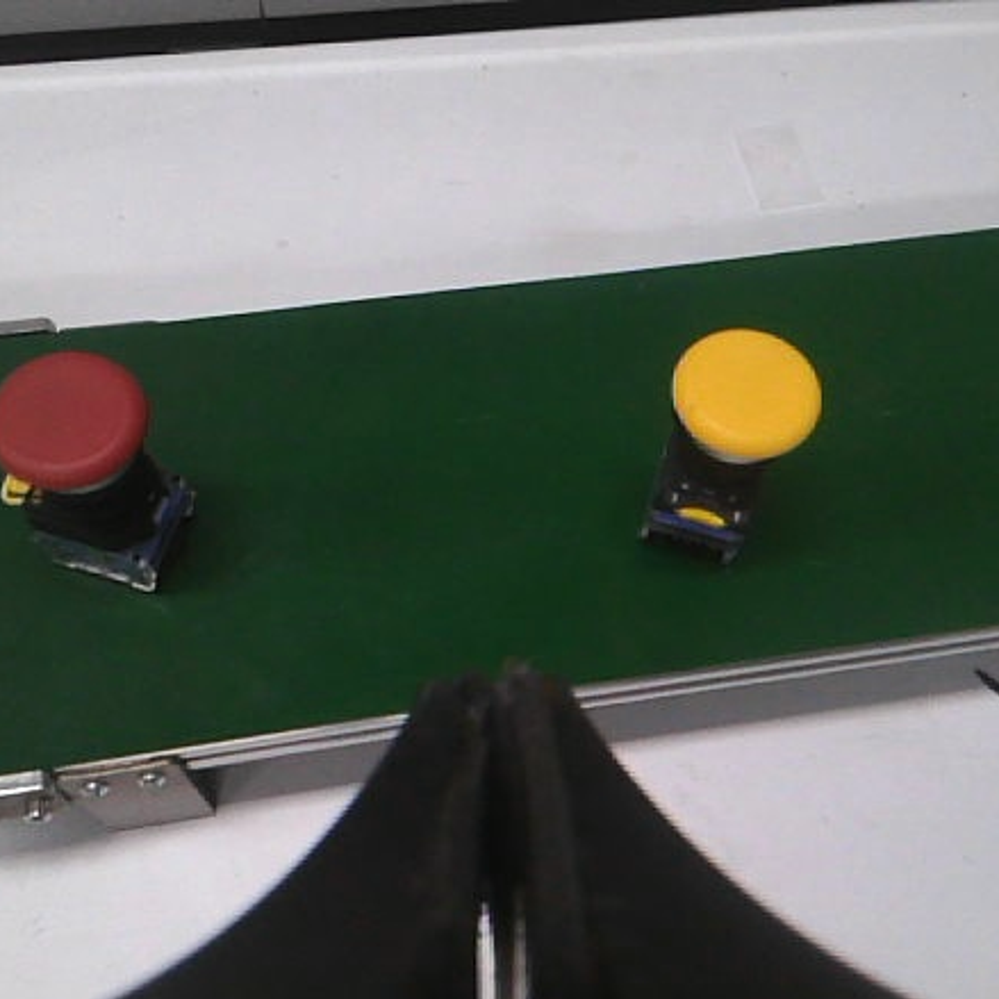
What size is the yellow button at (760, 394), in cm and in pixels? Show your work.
Physical size ≈ 3.6 cm
Opposite edges: (674, 394), (820, 394)
Size in the image = 820 - 674 = 146 px
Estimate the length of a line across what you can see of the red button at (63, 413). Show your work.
Physical size ≈ 3.4 cm
Opposite edges: (37, 361), (98, 483)
Size in the image = √((98 - 37)² + (483 - 361)²) = 136 px
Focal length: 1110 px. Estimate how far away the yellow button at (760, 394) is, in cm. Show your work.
Distance from the camera = focal length × physical size / size in the image = 1110 × 3.6 / 146 = 27.4 cm
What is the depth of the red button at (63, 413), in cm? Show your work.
Distance from the camera = focal length × physical size / size in the image = 1110 × 3.4 / 136 = 27.8 cm
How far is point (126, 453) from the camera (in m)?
0.269
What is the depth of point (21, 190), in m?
0.482
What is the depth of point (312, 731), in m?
0.316
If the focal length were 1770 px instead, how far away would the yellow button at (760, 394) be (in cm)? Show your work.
Distance from the camera = focal length × physical size / size in the image = 1770 × 3.6 / 146 = 43.6 cm
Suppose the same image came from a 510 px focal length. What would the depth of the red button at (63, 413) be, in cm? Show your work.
Distance from the camera = focal length × physical size / size in the image = 510 × 3.4 / 136 = 12.8 cm
